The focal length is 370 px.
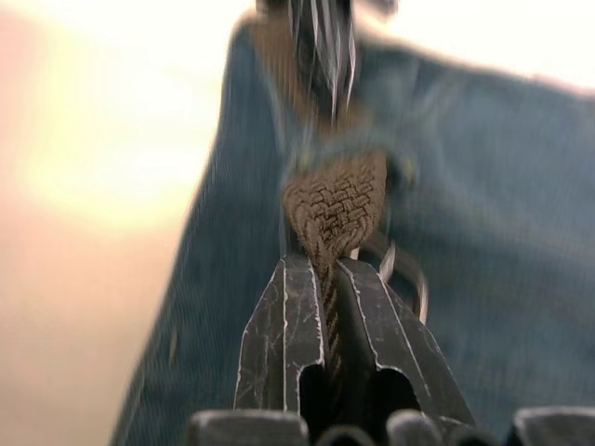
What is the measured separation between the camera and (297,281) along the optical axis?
2.89 inches

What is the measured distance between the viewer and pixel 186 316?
0.434 ft

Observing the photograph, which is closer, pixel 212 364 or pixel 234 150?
pixel 212 364

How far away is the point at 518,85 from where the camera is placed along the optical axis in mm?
250

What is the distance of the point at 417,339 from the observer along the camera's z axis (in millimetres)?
63

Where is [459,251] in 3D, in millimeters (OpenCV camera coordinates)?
(74, 13, 168)

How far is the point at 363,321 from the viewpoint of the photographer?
0.065 meters

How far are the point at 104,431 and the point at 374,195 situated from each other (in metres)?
0.114

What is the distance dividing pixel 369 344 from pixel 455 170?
0.159m

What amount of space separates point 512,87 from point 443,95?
6.6cm

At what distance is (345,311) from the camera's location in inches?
2.74

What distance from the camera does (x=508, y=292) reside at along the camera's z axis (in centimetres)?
16.6

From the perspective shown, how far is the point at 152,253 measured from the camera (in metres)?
0.140

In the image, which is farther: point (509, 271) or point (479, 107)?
point (479, 107)

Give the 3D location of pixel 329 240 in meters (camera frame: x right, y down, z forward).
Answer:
(0.008, 0.004, 0.096)

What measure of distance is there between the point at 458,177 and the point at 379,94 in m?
0.062
